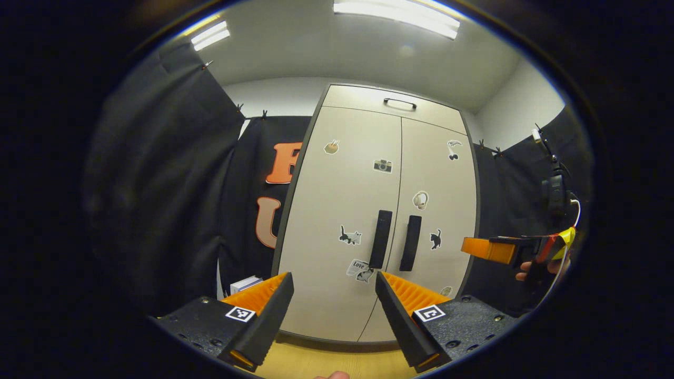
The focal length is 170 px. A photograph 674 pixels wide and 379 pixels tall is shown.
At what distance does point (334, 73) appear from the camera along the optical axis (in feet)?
6.378

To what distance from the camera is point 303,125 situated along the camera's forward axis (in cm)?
110.6

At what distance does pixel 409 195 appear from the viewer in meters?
0.386

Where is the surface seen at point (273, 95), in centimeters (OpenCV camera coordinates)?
(-91.4, -160.3, 195.7)

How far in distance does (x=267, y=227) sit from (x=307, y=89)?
2185 mm

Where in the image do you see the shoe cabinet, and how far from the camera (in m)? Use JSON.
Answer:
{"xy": [368, 210], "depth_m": 0.384}

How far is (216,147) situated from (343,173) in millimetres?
894

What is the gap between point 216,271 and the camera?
784mm

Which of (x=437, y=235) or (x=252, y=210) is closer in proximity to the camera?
(x=437, y=235)

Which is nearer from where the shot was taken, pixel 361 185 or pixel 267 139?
pixel 361 185

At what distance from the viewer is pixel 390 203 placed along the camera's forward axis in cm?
38.5

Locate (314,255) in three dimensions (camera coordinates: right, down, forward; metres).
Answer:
(-0.050, 0.165, 0.360)

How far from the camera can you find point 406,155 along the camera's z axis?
41.8 cm

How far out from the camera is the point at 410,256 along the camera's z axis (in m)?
0.318

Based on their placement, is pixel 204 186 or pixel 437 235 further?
pixel 204 186

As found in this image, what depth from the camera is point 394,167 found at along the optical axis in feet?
1.348

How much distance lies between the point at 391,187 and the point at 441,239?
203mm

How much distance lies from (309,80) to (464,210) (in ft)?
8.889
